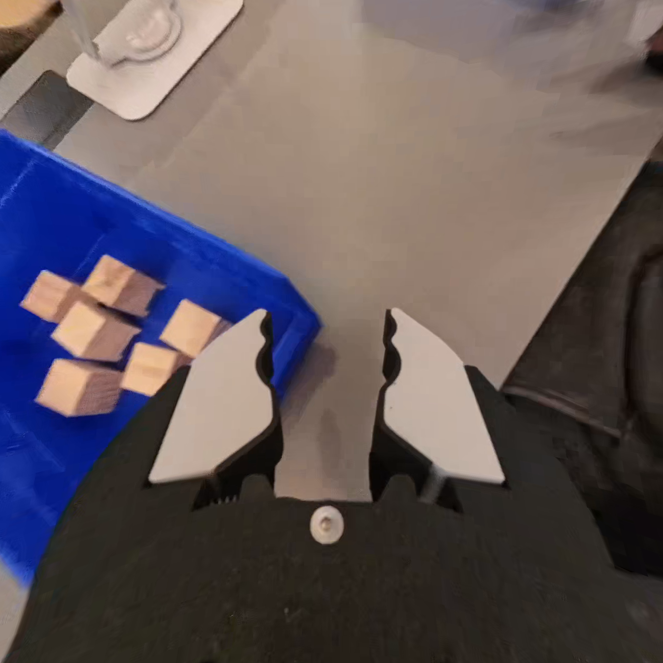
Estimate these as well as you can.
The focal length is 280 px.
Query: Compute the norm of the vector from the bin at pixel (251, 265) to pixel (16, 503).
1. 7.2 centimeters 2. 12.3 centimeters 3. 21.1 centimeters
Result: 3. 21.1 centimeters
Query: How much distance separates the camera from the bin at pixel (251, 265)?
1. 8.6 centimeters 2. 16.9 centimeters
Result: 2. 16.9 centimeters
Query: How far is pixel (116, 442) located from pixel (253, 10)?
1. 24.3 centimeters 2. 11.2 centimeters 3. 52.5 centimeters
Result: 3. 52.5 centimeters
